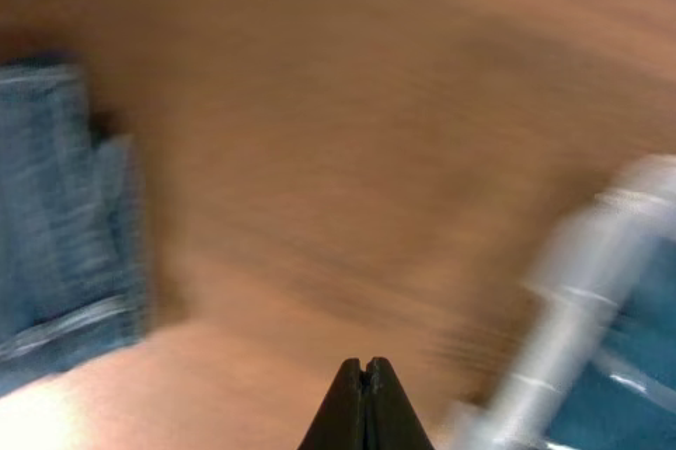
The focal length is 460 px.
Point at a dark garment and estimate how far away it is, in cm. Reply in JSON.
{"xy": [35, 282], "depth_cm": 32.4}
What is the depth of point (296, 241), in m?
0.373
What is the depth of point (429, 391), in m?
0.361
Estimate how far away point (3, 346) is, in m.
0.321
